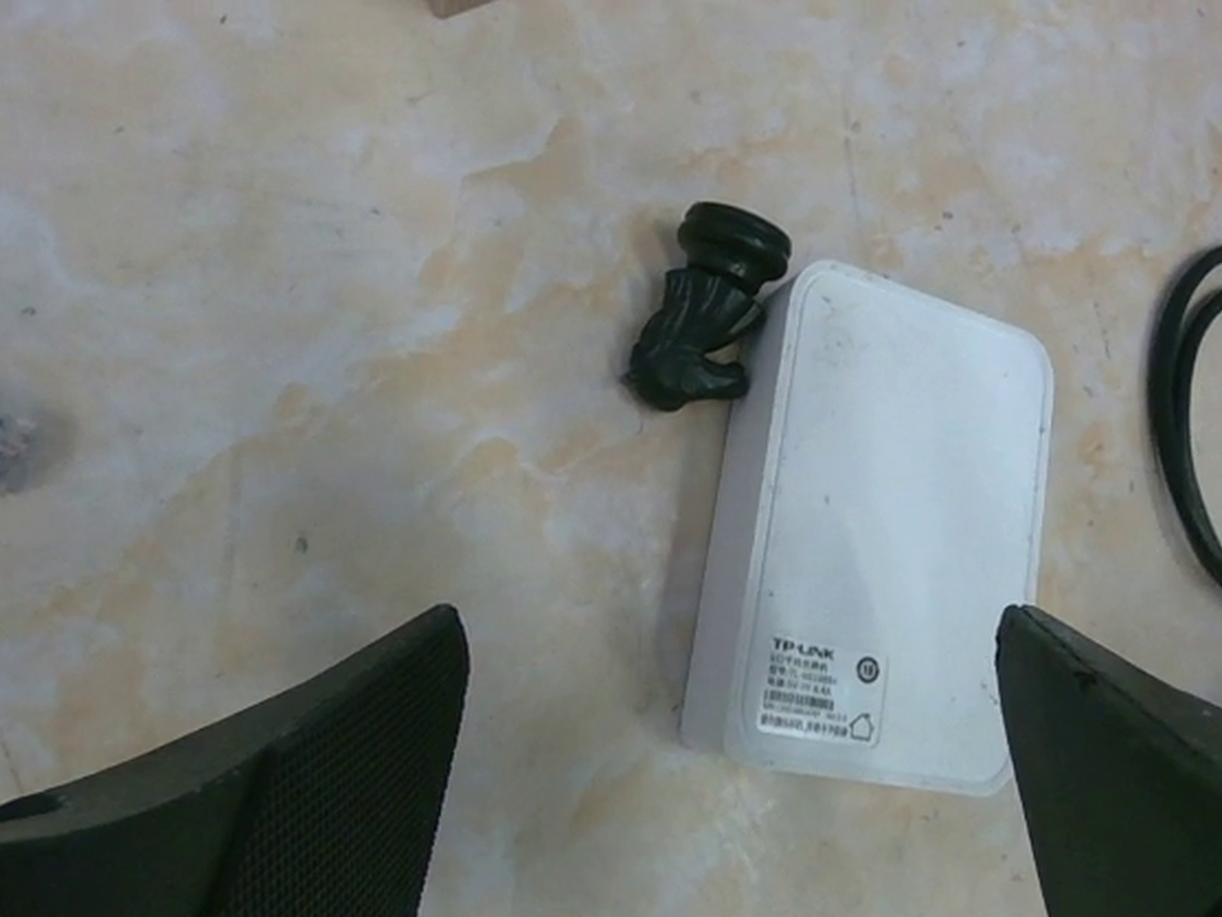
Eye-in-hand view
Question: how wide the white rectangular plastic switch is? In meters, please. Digits only.
Answer: 0.072

Question: Need to know how long the white rectangular plastic switch is before moving on. In meters, please. Digits only.
Answer: 0.102

Question: depth from camera for the white rectangular plastic switch
In meters, please. Digits only.
Answer: 0.194

